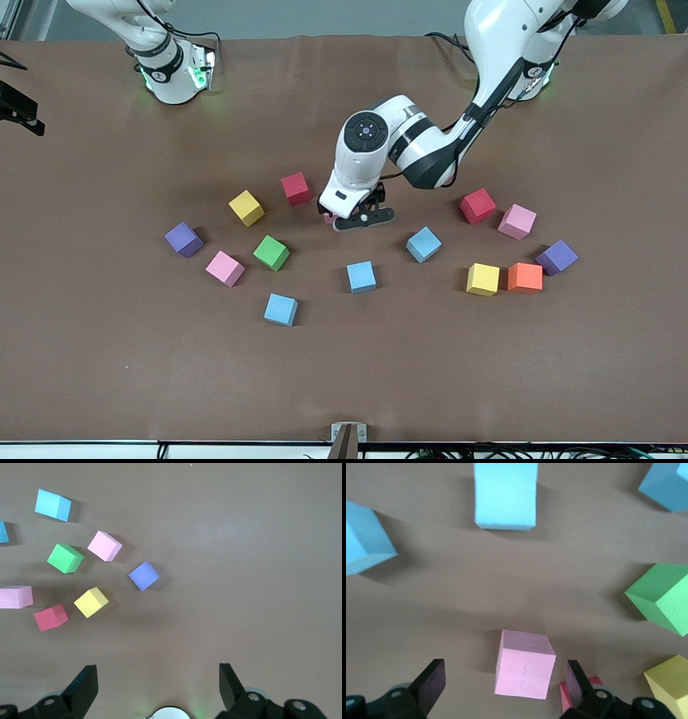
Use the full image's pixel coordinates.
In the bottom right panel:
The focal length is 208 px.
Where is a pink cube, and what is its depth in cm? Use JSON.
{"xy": [524, 664], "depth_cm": 23.1}
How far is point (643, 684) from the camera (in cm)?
32.4
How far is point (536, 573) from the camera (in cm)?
27.4
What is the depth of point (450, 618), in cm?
27.8
